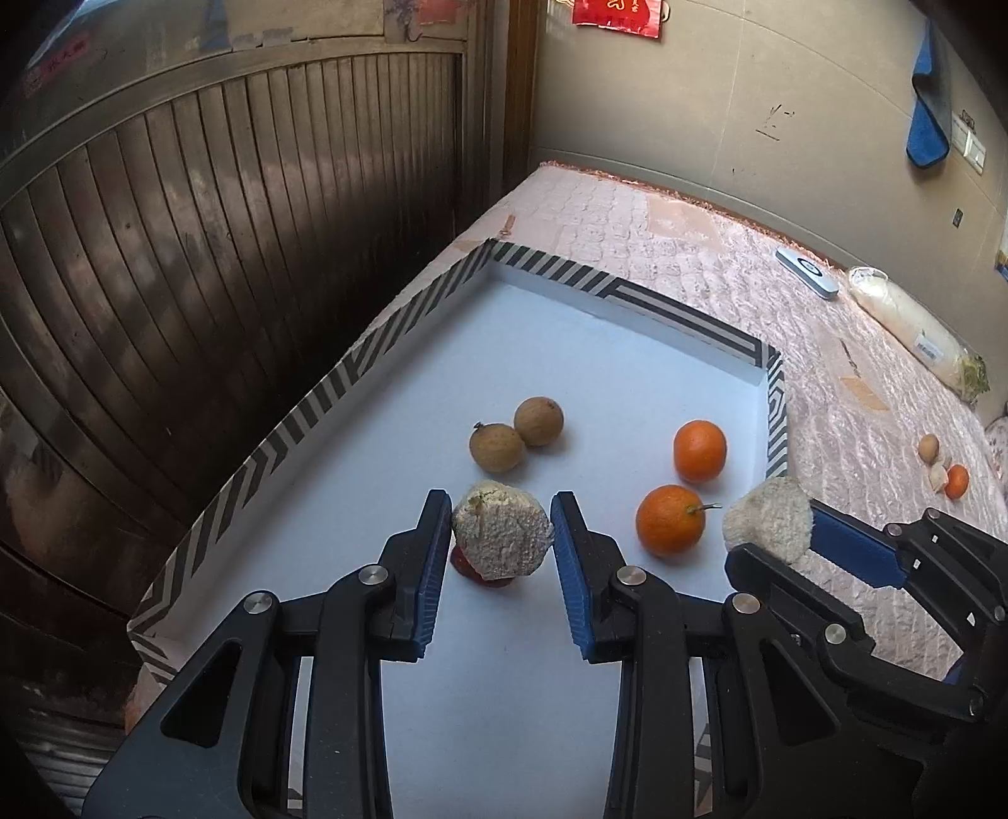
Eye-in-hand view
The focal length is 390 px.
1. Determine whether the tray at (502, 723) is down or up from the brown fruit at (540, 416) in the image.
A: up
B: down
B
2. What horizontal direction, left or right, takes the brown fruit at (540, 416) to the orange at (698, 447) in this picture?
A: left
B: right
B
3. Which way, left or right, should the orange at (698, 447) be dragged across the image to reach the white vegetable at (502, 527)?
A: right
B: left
B
